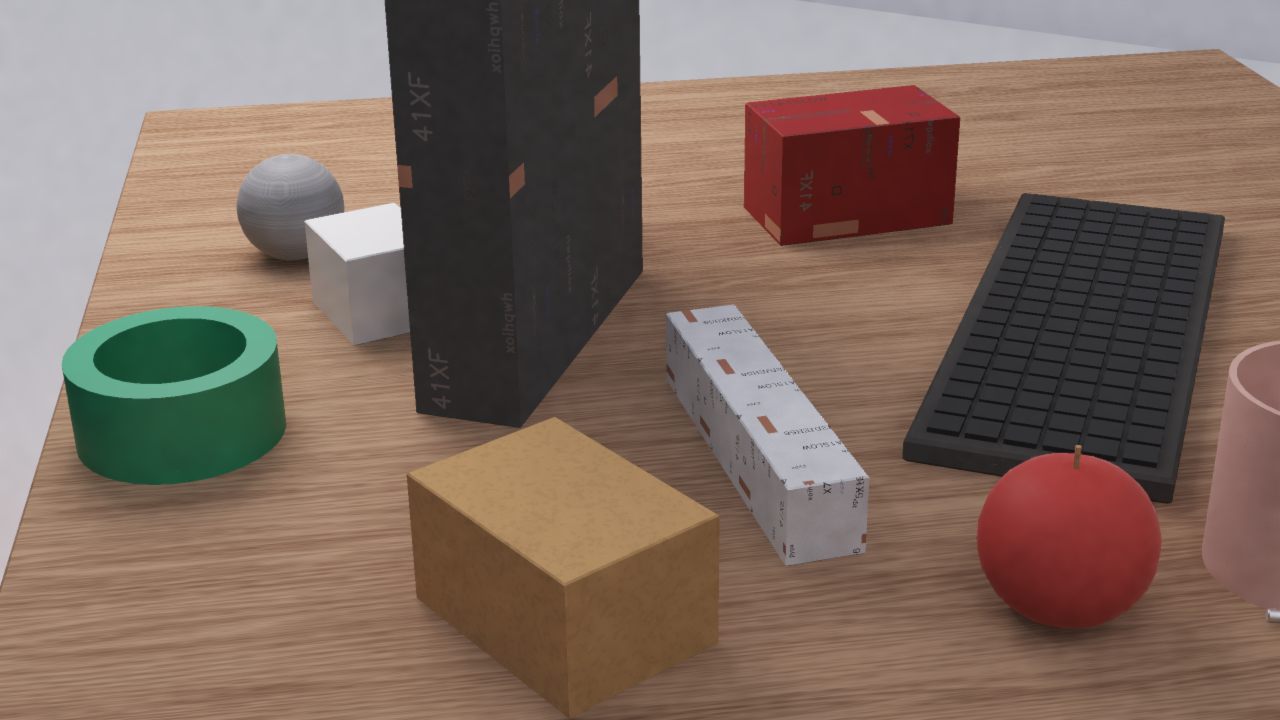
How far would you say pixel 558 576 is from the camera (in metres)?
0.674

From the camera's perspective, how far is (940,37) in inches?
152.45

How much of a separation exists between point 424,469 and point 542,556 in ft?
0.287

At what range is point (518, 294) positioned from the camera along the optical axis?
0.886 metres

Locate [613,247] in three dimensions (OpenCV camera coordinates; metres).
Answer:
(-0.015, -0.066, 1.029)

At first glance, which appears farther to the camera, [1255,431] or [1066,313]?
[1066,313]

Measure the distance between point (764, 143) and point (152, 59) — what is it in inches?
115.67

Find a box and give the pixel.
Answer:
(565, 562)

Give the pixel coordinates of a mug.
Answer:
[1248, 482]

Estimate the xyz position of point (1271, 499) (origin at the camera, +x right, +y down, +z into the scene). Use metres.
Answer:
(0.265, 0.059, 0.741)

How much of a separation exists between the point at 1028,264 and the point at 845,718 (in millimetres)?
437

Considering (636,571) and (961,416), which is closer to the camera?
(636,571)

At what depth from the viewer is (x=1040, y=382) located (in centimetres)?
91.7

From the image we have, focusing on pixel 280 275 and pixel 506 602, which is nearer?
pixel 506 602

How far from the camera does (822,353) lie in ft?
3.246

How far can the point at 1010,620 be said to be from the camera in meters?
0.755

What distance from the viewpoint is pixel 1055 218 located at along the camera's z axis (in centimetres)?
112.1

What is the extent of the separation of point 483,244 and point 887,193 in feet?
1.168

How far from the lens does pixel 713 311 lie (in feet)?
3.096
